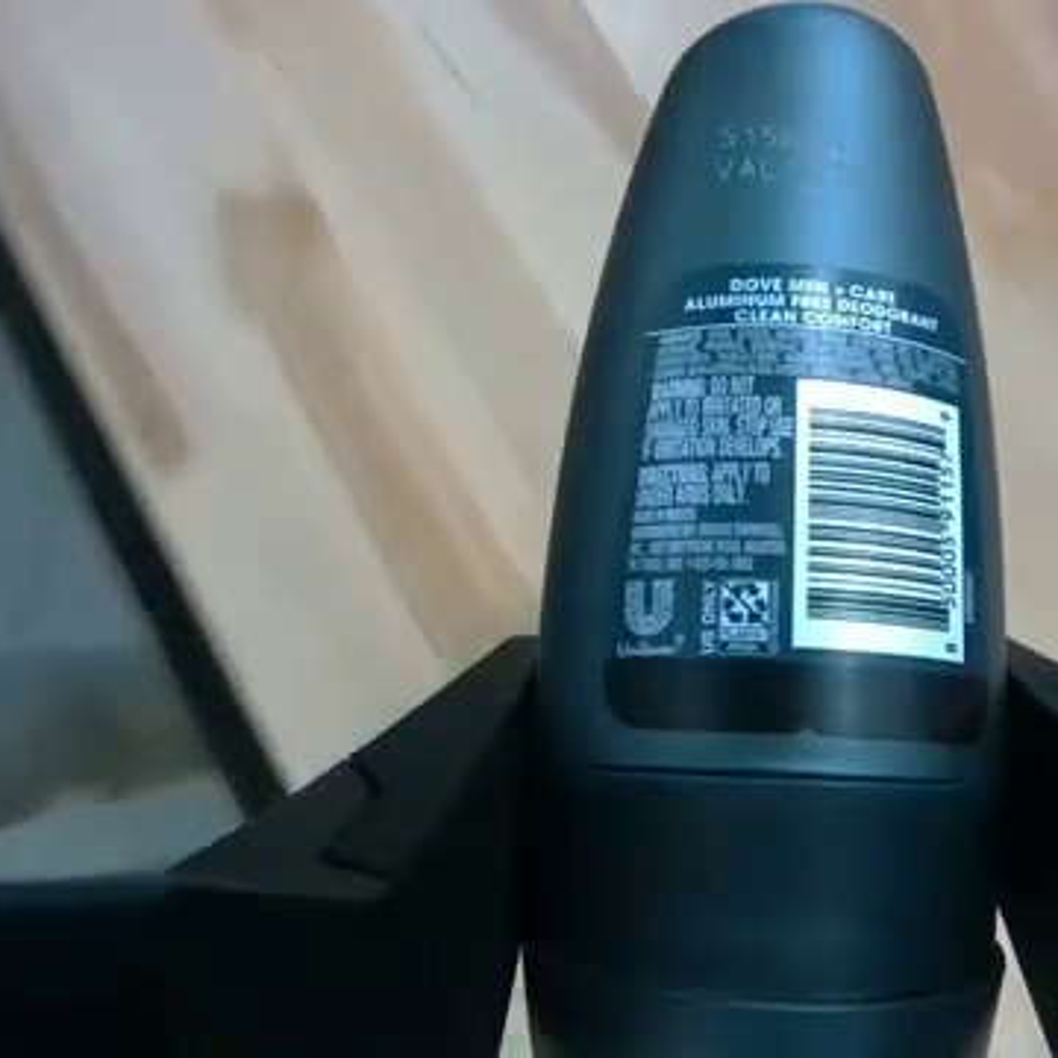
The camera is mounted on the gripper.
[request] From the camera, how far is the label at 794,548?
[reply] about 7.4 cm
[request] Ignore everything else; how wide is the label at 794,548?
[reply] about 2.7 cm
